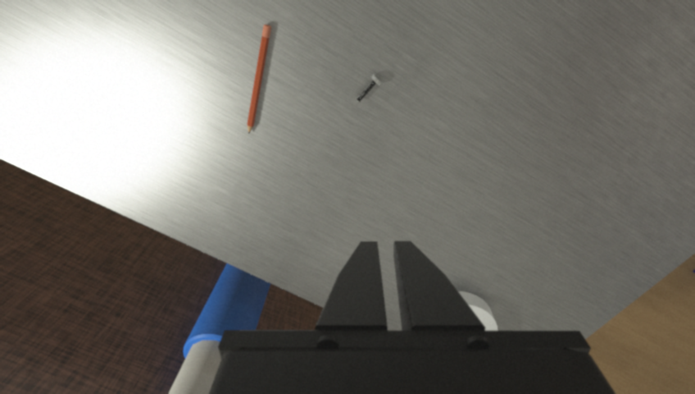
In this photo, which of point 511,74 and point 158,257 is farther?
point 158,257

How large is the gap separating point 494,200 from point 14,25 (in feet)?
1.736

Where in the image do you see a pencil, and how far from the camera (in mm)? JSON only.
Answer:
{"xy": [258, 75], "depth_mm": 375}

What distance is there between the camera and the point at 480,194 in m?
0.434

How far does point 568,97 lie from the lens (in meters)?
0.381

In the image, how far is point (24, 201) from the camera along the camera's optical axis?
0.671 metres

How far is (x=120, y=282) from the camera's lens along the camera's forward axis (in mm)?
646

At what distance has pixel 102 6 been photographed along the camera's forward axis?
358 millimetres

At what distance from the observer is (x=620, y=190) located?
42.5cm

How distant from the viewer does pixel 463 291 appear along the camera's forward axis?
0.500m

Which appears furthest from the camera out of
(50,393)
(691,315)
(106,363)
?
(691,315)

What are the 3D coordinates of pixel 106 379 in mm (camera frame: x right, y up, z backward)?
(-333, -252, -521)

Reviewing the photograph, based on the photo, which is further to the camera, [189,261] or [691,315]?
[691,315]

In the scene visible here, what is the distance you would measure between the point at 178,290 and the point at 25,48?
451 millimetres

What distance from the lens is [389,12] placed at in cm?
35.1

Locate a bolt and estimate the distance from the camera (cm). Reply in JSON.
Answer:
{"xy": [370, 87], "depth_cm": 37.5}

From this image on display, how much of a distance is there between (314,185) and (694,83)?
15.65 inches

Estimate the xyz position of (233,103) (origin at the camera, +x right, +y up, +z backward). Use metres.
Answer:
(-0.119, 0.098, -0.396)

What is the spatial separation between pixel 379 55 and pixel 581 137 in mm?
232
